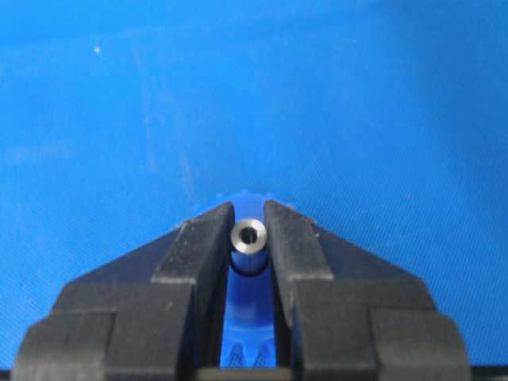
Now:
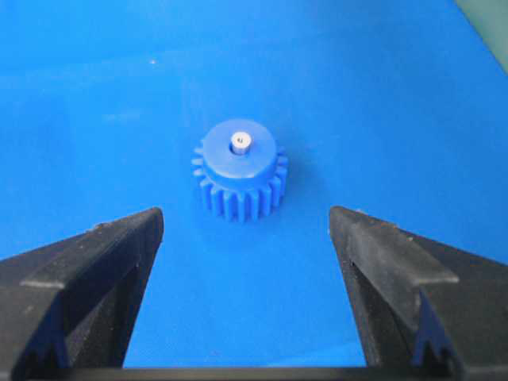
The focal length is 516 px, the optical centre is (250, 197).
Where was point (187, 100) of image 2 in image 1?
[153, 121]
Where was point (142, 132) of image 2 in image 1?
[74, 183]
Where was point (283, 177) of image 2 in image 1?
hidden
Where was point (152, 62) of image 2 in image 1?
[95, 47]
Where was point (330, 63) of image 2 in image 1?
[390, 54]
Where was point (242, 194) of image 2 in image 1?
[254, 350]
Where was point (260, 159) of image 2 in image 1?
hidden
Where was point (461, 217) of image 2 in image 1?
out of view
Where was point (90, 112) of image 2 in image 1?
out of view
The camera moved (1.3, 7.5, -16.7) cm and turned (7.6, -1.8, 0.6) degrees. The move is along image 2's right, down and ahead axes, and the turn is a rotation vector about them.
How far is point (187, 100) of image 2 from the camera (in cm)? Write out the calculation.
Match in image 1: (153, 121)
Lens distortion: small
Corrected for the turn = (153, 121) rotated by (-7.6, 1.8, -0.6) degrees = (170, 191)
Disparity in y = 191 - 100 = 91 px
Pixels from centre = 191 - 197 = -6 px
Depth = (focal length * move down - pixels from centre * move ahead) / disparity = (516 * 7.5 - (-6) * (-16.7)) / 91 = (3870 - 100.2) / 91 = 3769.8 / 91 = 41.4 cm
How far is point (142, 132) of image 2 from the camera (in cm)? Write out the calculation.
Match in image 1: (74, 183)
Lens distortion: small
Corrected for the turn = (74, 183) rotated by (-7.6, 1.8, -0.6) degrees = (91, 253)
Disparity in y = 253 - 132 = 121 px
Pixels from centre = 253 - 197 = 56 px
Depth = (focal length * move down - pixels from centre * move ahead) / disparity = (516 * 7.5 - 56 * (-16.7)) / 121 = (3870 - (-935.2)) / 121 = 4805.2 / 121 = 39.7 cm
